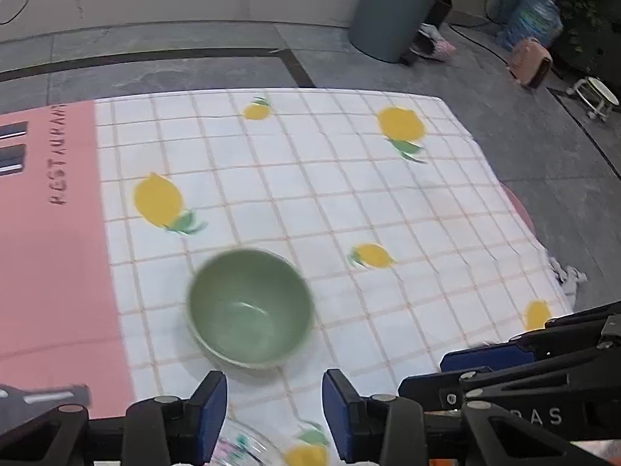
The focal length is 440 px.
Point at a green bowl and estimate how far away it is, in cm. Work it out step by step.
Position in the image: (250, 306)
Edge pixels: (189, 287), (309, 328)
Apparent size = √((309 - 189)² + (328 - 287)²) = 127 px
Physical size ≈ 9.6 cm
Distance = focal length · physical size / apparent size = 440 · 9.6 / 127 = 33.3 cm
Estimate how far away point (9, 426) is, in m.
0.278
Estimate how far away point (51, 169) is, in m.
0.401
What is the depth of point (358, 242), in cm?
44.8
